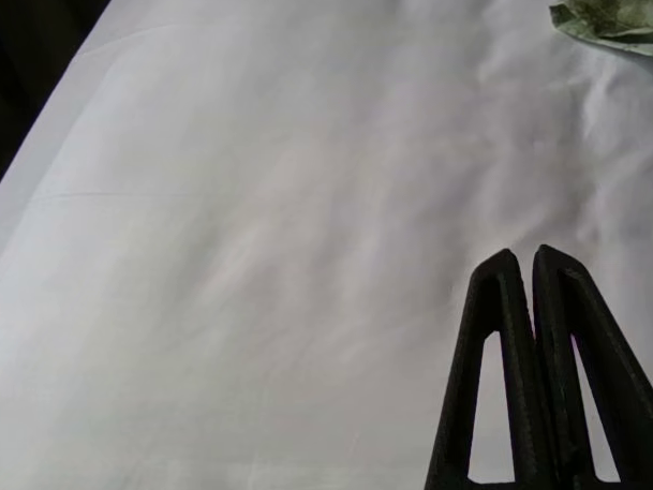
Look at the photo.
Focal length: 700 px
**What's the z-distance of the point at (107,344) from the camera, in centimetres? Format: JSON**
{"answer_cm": 33.7}

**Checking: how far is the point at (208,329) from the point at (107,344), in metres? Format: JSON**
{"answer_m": 0.044}

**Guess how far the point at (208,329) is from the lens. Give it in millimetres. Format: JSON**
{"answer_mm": 338}

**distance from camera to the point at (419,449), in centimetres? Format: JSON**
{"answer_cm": 29.4}

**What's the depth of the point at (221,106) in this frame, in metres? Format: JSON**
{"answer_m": 0.443}

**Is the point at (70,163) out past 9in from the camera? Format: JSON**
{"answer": true}

